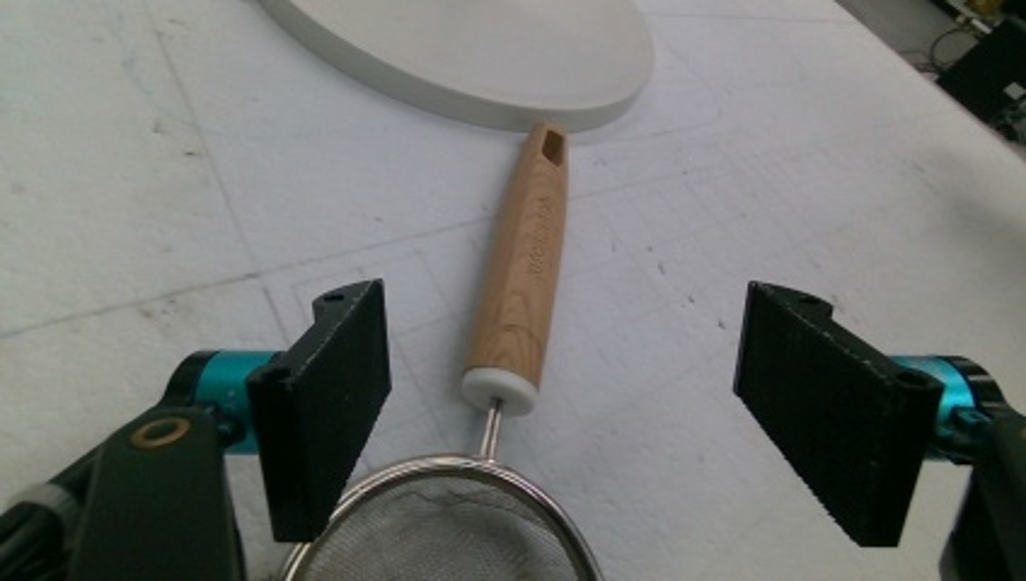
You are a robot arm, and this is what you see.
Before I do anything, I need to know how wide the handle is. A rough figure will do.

21mm

